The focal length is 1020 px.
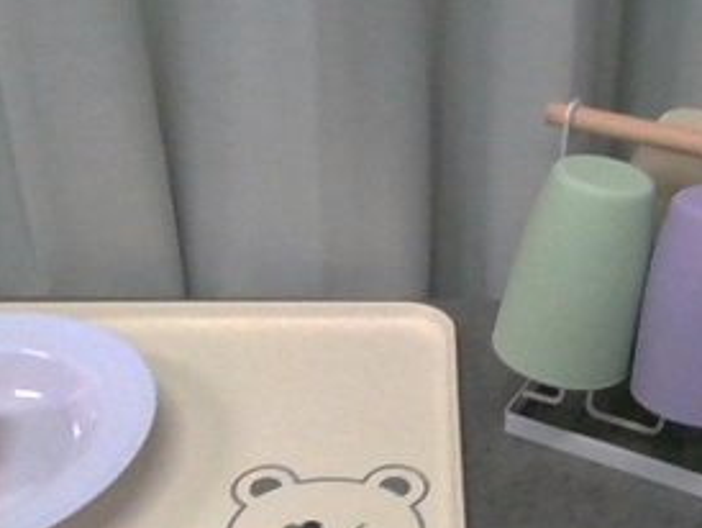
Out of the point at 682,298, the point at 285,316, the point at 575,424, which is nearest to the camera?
the point at 682,298

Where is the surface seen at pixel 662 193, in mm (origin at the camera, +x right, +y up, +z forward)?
(172, 39, 555)

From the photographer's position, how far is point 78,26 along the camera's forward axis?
650 millimetres

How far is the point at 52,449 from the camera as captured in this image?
1.962 feet

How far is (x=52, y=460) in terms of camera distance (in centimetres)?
59.0

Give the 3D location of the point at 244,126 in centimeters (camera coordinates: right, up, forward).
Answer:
(-6.8, 8.9, 68.5)

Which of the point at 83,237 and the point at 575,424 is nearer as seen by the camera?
the point at 575,424

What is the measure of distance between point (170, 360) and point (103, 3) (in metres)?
0.226

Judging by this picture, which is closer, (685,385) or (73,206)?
(685,385)

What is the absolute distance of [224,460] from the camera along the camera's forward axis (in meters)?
0.585

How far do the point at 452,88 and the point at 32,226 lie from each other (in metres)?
0.302

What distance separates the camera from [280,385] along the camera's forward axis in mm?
649

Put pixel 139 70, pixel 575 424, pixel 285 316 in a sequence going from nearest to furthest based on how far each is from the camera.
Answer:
pixel 575 424
pixel 139 70
pixel 285 316

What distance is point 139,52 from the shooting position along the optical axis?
26.21 inches

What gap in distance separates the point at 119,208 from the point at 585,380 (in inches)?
13.71

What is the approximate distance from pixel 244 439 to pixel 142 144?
21.5 centimetres

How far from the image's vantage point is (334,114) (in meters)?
0.671

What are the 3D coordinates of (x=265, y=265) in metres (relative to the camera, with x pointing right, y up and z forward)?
(-0.060, -0.002, 0.736)

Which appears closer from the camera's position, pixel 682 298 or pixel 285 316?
pixel 682 298

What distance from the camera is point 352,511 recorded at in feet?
1.776

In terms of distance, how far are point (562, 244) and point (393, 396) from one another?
167 mm

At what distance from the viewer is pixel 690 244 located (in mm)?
485

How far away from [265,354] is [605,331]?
24.9 cm
